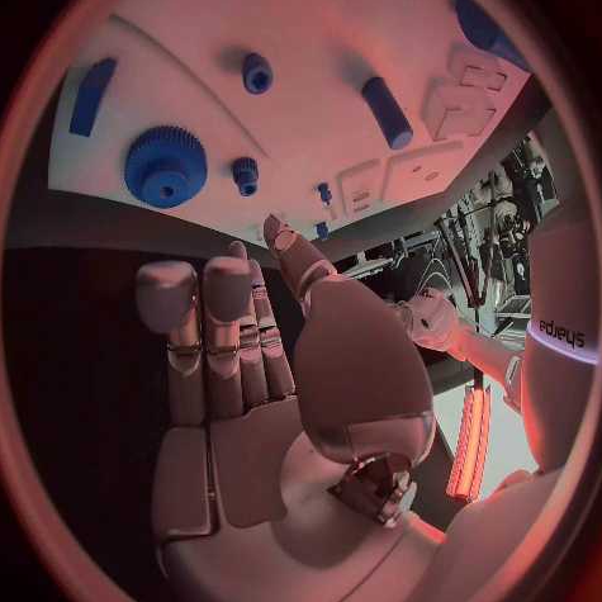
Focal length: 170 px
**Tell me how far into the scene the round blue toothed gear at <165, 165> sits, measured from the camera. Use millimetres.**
72 mm or so.

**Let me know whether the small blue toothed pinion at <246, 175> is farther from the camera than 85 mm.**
yes

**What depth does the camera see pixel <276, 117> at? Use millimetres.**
Maybe 88 mm.

